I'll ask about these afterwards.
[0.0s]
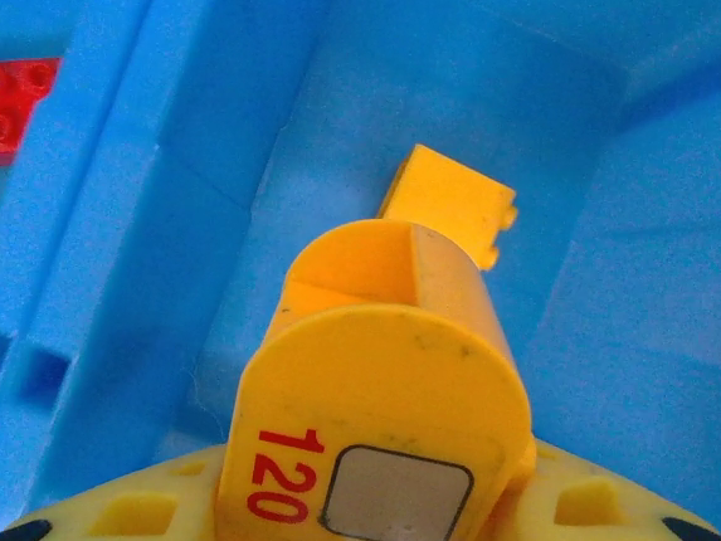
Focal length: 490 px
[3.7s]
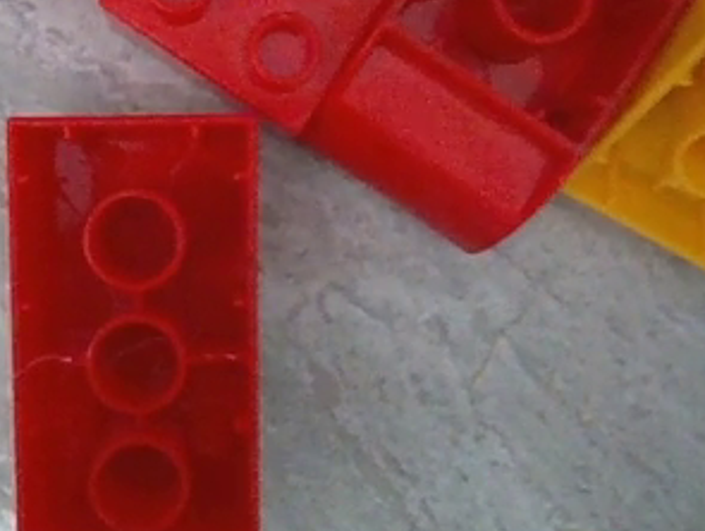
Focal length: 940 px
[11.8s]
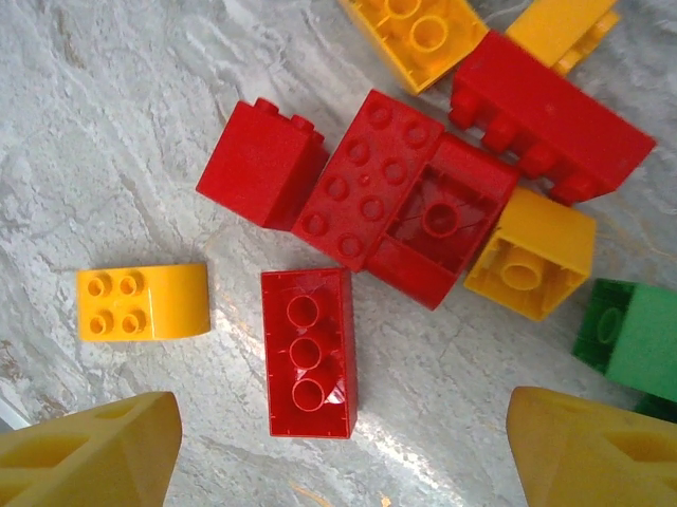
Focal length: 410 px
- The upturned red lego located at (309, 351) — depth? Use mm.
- About 162 mm
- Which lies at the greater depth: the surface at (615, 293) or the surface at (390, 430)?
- The surface at (390, 430)
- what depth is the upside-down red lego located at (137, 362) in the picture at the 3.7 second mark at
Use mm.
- About 122 mm
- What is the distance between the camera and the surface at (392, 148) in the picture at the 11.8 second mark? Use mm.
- About 153 mm
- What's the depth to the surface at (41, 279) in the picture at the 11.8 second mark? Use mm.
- About 208 mm
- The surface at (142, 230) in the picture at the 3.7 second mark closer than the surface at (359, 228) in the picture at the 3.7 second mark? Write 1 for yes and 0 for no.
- 1
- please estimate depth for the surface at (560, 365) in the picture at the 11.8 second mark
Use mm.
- About 159 mm
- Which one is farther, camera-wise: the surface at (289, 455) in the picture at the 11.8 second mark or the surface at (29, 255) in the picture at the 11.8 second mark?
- The surface at (29, 255) in the picture at the 11.8 second mark
